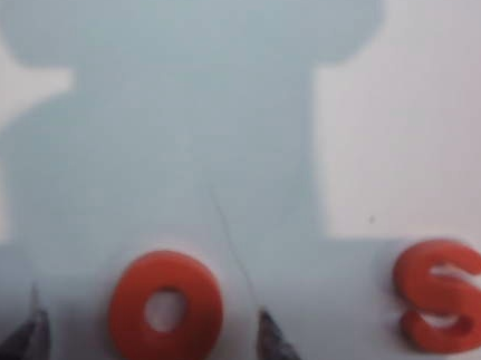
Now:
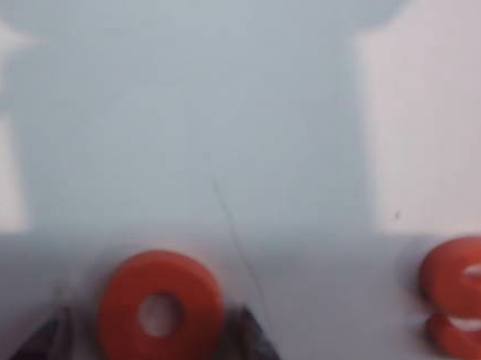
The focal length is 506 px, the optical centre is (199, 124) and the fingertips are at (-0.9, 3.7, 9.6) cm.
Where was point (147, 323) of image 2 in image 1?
[154, 316]
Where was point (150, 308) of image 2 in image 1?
[157, 302]
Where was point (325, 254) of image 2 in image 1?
[311, 256]
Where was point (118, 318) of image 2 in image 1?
[128, 312]
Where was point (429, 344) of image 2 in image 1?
[403, 339]
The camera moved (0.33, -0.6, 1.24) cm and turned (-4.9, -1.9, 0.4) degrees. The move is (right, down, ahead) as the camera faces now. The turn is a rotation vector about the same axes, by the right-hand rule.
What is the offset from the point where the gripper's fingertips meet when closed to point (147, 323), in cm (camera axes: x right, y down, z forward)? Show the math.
In image 1: (154, 316)
Lens distortion: small
Without the rotation = (154, 316) rotated by (4.9, 1.9, -0.4) degrees = (173, 268)
Shift in y = 268 − 323 = -55 px
Pixels from centre = 268 − 124 = 144 px
Depth = (focal length × move down − pixels from centre × move ahead) / shift = (506 × (-0.6) − 144 × 1.24) / (-55) = (-303.6 − 178.56) / (-55) = -482.16 / (-55) = 8.8 cm
Right of the camera = (x − centre x) × depth / focal length = (147 − 199) × 8.8 / 506 = -0.9 cm
Down from the camera = (y − centre y) × depth / focal length = (323 − 124) × 8.8 / 506 = 3.5 cm
Offset = (right, down, depth) − fingertips = (-0.9, 3.5, 8.8) − (-0.9, 3.7, 9.6) = (0.0, -0.2, -0.8) cm
Would closing now pinch that exact spot? yes
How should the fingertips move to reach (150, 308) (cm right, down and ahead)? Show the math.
In image 1: (157, 302)
Lens distortion: small
Without the rotation = (157, 302) rotated by (4.9, 1.9, -0.4) degrees = (176, 255)
Shift in y = 255 − 308 = -53 px
Pixels from centre = 255 − 124 = 131 px
Depth = (focal length × move down − pixels from centre × move ahead) / shift = (506 × (-0.6) − 131 × 1.24) / (-53) = (-303.6 − 162.44) / (-53) = -466.04 / (-53) = 8.8 cm
Right of the camera = (x − centre x) × depth / focal length = (150 − 199) × 8.8 / 506 = -0.9 cm
Down from the camera = (y − centre y) × depth / focal length = (308 − 124) × 8.8 / 506 = 3.2 cm
Offset = (right, down, depth) − fingertips = (-0.9, 3.2, 8.8) − (-0.9, 3.7, 9.6) = (0.0, -0.5, -0.8) cm
Would closing now pinch that exact spot? yes
